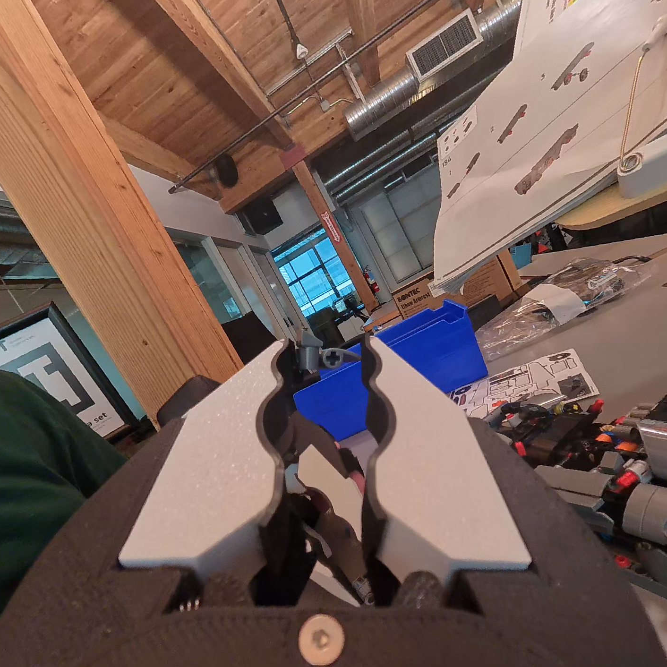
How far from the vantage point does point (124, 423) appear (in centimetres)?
79.3

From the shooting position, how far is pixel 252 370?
0.11m

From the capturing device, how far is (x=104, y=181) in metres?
0.76

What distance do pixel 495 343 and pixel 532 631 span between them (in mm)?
584

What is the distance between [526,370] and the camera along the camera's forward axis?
0.49 meters

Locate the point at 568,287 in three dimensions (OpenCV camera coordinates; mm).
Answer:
(349, -59, 586)

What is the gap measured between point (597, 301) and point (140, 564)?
65.0 centimetres

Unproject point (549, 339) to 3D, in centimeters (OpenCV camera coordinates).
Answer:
(31.1, 1.7, 56.0)

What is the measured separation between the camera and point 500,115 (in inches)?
15.49

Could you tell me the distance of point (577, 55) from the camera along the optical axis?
0.33 metres

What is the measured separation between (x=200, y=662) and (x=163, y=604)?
0.042 feet

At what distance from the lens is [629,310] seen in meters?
0.51

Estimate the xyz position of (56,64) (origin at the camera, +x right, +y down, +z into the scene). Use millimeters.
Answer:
(-549, -515, 813)

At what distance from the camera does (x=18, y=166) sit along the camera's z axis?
73.6cm

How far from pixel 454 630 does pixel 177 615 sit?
3.7 centimetres

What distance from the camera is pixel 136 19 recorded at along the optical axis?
3010 mm

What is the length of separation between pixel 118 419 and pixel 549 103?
0.87 metres
